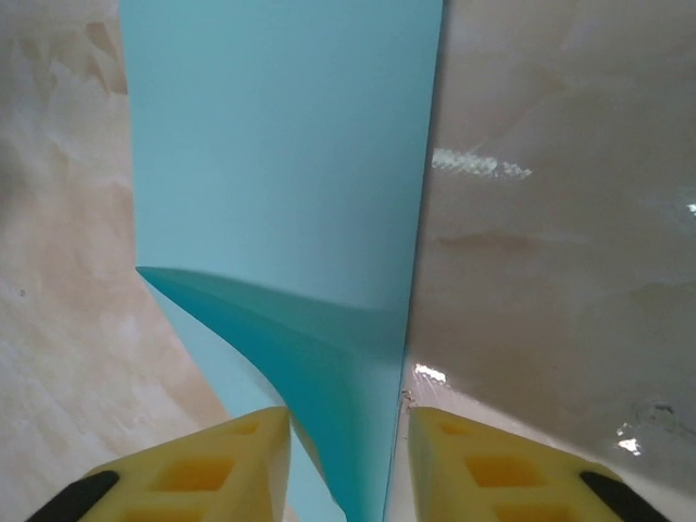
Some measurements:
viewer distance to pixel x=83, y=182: 15.0 cm
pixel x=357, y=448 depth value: 12.3 cm
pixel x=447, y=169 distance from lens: 9.3 cm
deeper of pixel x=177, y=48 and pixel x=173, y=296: Pixel x=173, y=296
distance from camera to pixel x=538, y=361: 9.4 cm
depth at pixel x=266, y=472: 6.9 cm
